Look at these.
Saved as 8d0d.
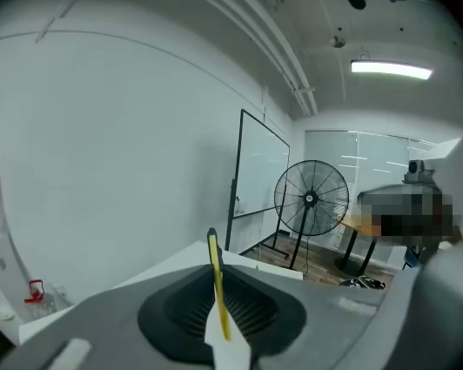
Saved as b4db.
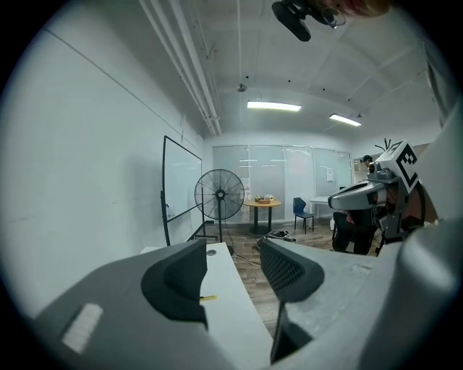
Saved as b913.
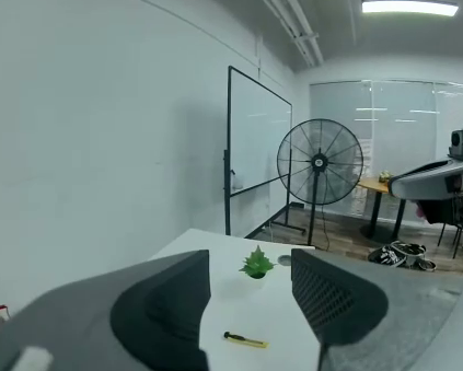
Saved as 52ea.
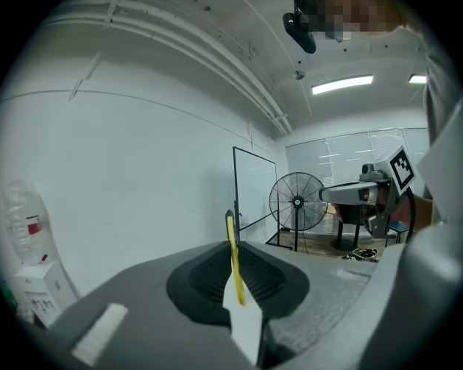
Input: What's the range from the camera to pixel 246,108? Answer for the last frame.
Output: roughly 2.04 m
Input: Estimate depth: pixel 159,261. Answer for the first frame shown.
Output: roughly 0.86 m
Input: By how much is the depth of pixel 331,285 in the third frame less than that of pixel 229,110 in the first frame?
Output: 1.24 m
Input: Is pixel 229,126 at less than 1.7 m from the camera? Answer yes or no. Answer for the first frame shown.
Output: yes
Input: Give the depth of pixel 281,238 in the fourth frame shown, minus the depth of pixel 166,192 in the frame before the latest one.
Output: 1.25 m
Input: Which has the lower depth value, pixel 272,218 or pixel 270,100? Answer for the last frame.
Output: pixel 270,100
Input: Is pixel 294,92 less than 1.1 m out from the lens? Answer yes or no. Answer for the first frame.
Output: no
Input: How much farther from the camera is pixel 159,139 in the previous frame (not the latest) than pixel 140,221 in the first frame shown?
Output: 0.22 m
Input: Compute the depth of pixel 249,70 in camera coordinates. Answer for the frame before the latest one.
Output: roughly 1.53 m
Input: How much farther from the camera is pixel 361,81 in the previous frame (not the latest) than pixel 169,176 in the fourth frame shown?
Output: 0.93 m
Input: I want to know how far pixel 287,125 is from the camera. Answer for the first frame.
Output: roughly 2.53 m
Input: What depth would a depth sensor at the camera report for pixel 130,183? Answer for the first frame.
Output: roughly 0.70 m
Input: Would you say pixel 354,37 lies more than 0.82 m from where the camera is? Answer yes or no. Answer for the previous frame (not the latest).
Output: yes
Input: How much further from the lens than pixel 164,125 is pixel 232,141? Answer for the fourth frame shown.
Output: roughly 0.70 m
